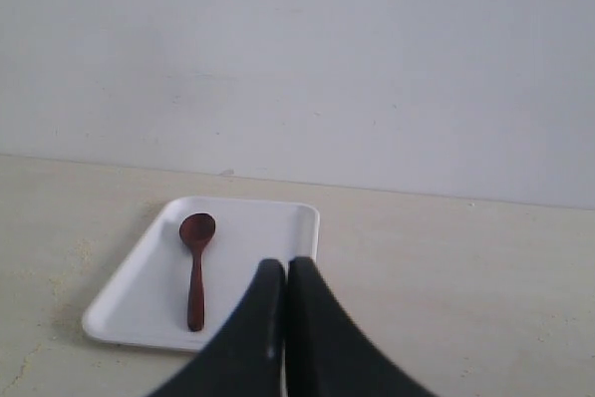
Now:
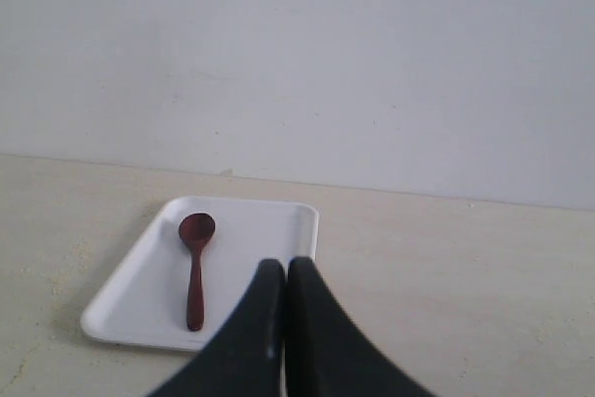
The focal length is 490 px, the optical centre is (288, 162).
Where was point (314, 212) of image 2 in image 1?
[315, 212]
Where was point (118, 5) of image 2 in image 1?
[118, 6]
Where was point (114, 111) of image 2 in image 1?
[114, 111]
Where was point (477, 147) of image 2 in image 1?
[478, 146]
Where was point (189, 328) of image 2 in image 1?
[190, 329]
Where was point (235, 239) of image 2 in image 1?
[236, 240]
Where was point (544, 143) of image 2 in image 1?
[545, 142]
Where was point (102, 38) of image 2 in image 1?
[102, 39]
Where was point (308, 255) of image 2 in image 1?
[309, 255]
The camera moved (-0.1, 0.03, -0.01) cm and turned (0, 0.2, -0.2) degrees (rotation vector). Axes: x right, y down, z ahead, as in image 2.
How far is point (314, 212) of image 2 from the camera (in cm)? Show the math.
Match in image 1: (315, 212)
Lens distortion: small
With the camera's turn undone = (315, 212) rotated by (0, -0.2, 0.2) degrees = (313, 212)
Shift in x = 313 - 314 = -1 px, too small to triangulate
Depth: about 60.7 cm
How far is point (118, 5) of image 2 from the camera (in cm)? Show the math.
Match in image 1: (118, 6)
Lens distortion: small
With the camera's turn undone = (118, 6) rotated by (0, -0.2, 0.2) degrees = (117, 5)
Shift in x = 117 - 118 = -1 px, too small to triangulate
Depth: about 64.4 cm
